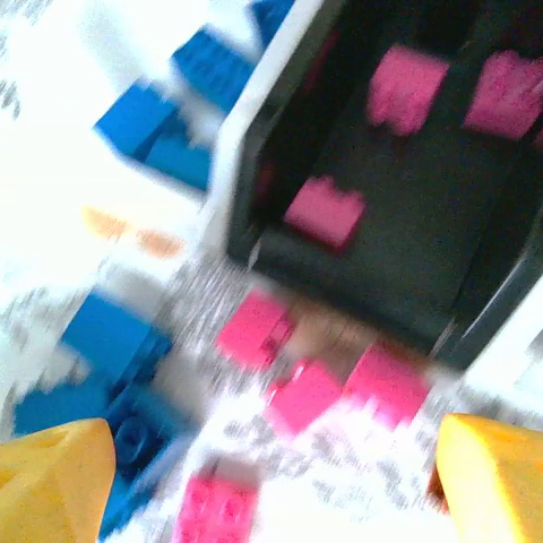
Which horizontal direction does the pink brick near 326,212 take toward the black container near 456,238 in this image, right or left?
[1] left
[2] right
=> 2
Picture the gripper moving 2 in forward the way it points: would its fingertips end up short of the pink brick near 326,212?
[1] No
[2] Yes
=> 2
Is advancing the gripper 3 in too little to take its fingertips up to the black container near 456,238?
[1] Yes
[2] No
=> 1
